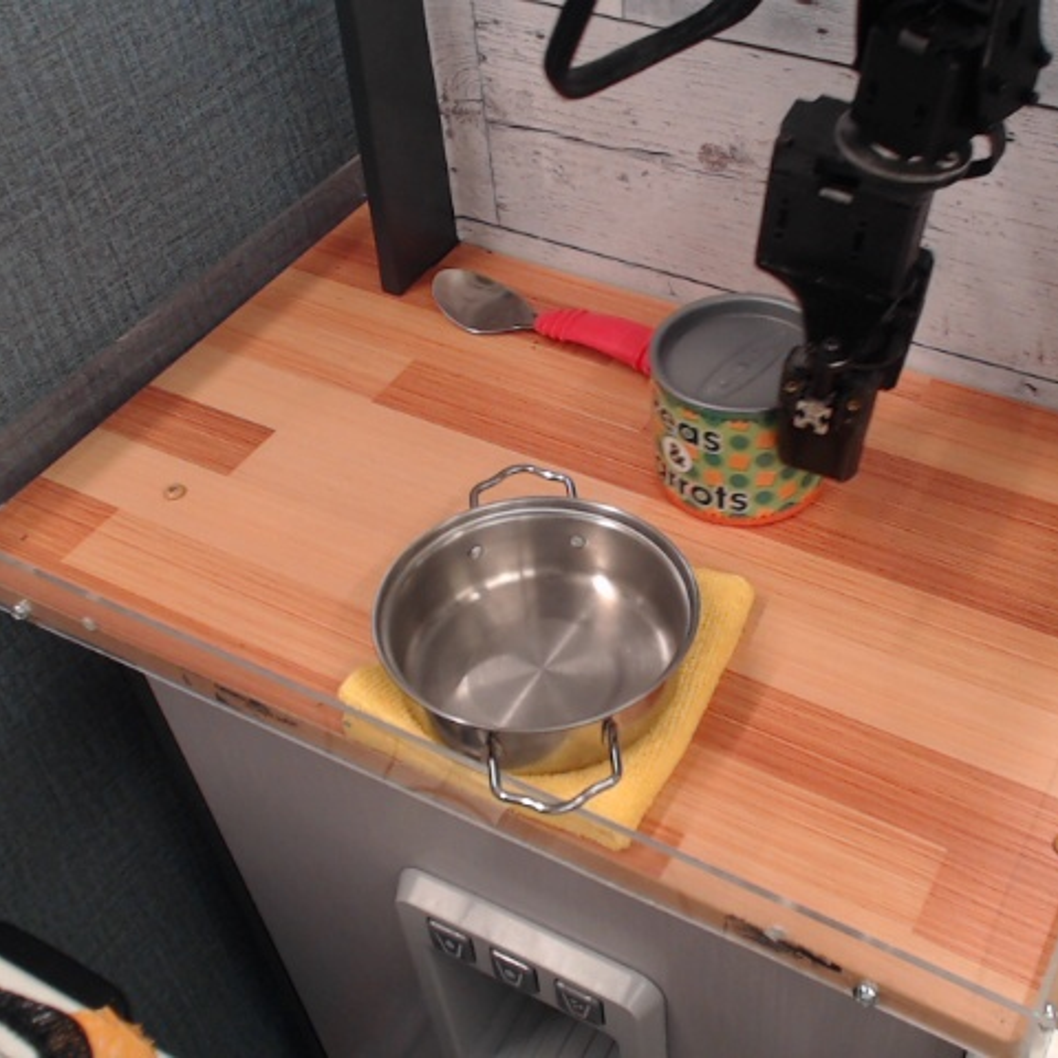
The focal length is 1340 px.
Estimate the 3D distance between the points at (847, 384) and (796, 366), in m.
0.016
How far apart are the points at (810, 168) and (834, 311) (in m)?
0.042
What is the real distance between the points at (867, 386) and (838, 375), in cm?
0.9
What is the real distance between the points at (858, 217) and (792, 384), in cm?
5.3
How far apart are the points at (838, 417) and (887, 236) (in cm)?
5.6
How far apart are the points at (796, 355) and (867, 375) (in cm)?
2.2
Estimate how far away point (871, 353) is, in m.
0.477
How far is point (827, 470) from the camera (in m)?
0.441
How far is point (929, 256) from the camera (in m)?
0.453
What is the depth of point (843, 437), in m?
0.418
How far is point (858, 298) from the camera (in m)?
0.408
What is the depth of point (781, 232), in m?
0.408
